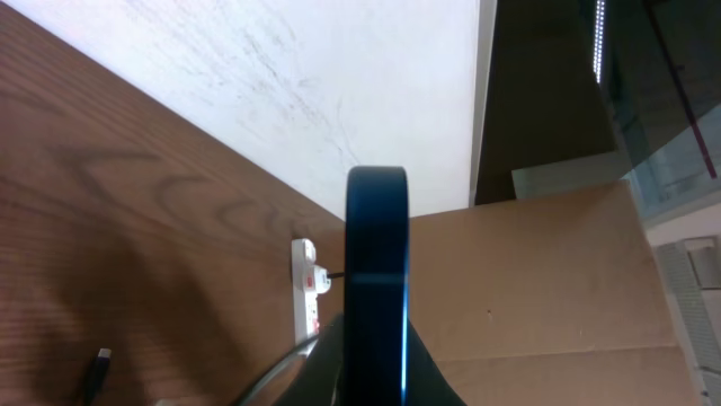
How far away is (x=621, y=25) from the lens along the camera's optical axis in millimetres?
2957

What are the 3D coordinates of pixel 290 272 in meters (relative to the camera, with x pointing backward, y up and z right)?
(-0.667, -0.125, -0.133)

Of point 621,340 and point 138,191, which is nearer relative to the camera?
point 138,191

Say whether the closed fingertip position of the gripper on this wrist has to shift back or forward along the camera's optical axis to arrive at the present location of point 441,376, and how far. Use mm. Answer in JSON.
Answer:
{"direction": "back", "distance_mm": 30}

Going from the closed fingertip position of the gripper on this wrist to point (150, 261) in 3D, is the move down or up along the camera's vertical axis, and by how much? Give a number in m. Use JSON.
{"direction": "down", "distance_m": 0.024}

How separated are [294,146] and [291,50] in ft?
0.725

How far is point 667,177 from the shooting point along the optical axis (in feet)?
9.061

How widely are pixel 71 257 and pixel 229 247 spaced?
218mm

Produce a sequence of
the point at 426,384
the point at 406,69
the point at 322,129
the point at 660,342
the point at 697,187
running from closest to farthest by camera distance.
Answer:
1. the point at 426,384
2. the point at 406,69
3. the point at 322,129
4. the point at 660,342
5. the point at 697,187

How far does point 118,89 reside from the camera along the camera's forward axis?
35.8 cm

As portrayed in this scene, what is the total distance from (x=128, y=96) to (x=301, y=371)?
40.3cm

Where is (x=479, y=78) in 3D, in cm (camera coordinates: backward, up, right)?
(-45.4, 15.6, 14.4)

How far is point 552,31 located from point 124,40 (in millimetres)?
1089

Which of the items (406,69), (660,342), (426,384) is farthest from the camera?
(660,342)

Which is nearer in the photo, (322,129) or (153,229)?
(153,229)

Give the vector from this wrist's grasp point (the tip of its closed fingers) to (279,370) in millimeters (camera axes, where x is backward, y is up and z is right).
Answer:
(-472, -226, -129)

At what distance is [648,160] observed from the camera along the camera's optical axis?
2827mm

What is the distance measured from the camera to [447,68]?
413 millimetres

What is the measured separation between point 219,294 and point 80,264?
0.610 feet

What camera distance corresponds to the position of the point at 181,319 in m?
0.392

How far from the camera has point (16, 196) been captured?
25.6 centimetres

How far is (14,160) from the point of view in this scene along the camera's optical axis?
0.848 ft

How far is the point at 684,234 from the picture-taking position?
8.994 feet

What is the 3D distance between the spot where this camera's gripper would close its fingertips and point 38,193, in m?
0.302

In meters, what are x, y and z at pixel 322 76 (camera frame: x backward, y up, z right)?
(-0.406, 0.141, -0.045)

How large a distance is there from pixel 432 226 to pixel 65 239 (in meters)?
0.904

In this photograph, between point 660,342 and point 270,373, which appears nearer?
point 270,373
